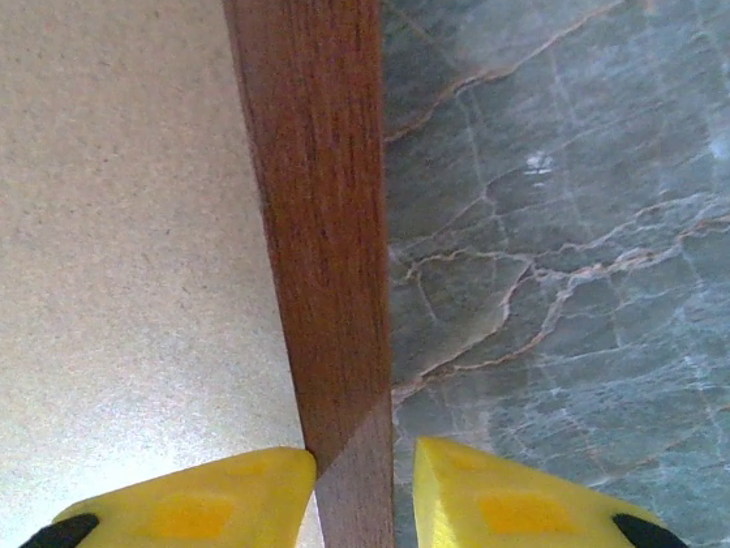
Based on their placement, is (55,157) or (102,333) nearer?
(55,157)

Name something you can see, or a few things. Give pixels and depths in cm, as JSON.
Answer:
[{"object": "moulding", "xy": [321, 221], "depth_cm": 6.6}]

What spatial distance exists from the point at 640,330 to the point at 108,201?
3.63 inches

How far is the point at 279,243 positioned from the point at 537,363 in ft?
0.185

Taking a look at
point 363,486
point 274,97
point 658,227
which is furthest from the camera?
point 363,486

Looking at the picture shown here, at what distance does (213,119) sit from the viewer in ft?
0.228

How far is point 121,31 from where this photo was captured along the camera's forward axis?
6.3 cm

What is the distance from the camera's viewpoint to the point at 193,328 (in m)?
0.092

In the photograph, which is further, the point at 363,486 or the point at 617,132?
the point at 363,486

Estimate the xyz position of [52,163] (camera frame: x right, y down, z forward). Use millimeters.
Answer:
(-46, -16, 73)

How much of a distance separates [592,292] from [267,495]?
0.061 m

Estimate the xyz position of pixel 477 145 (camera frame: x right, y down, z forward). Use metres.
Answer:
(0.016, -0.018, 0.072)

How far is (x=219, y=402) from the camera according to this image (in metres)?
0.104

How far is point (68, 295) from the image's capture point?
0.287ft

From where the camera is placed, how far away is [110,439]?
0.111 meters

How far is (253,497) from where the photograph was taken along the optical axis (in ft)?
0.225

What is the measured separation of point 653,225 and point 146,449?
110mm

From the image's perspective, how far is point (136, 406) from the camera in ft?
0.344
